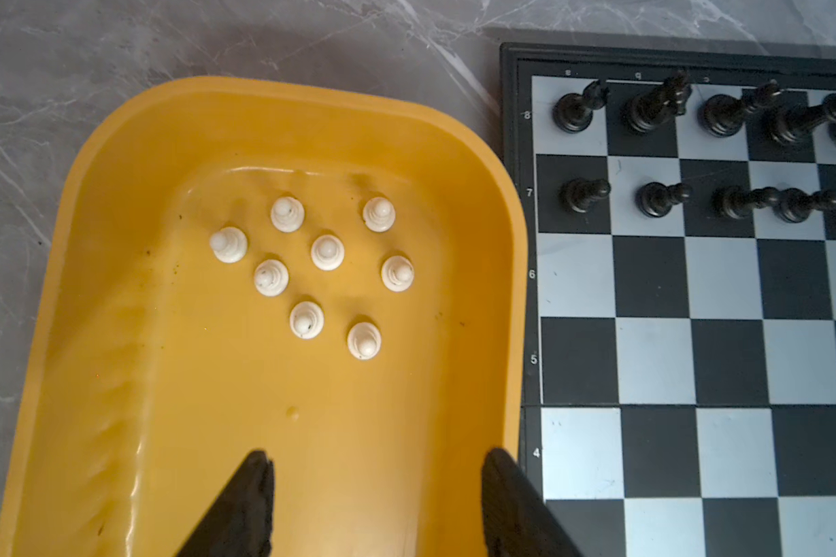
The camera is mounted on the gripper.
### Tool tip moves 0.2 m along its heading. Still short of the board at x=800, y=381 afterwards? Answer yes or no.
No.

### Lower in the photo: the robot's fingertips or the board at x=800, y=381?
In the photo, the robot's fingertips appear lower than the board at x=800, y=381.

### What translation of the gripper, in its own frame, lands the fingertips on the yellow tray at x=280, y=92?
To touch the yellow tray, the robot must shift its gripper 0.034 m to the left, 0.051 m up and 0.106 m forward.

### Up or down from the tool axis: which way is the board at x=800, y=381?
For pointing at the board at x=800, y=381, the required vertical shift in the gripper frame is down.

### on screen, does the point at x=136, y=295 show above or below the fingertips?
The point at x=136, y=295 appears above the fingertips in the 2D image.

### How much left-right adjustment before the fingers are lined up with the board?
Laterally, the board lies away from the gripper tips by 0.197 m to the right.

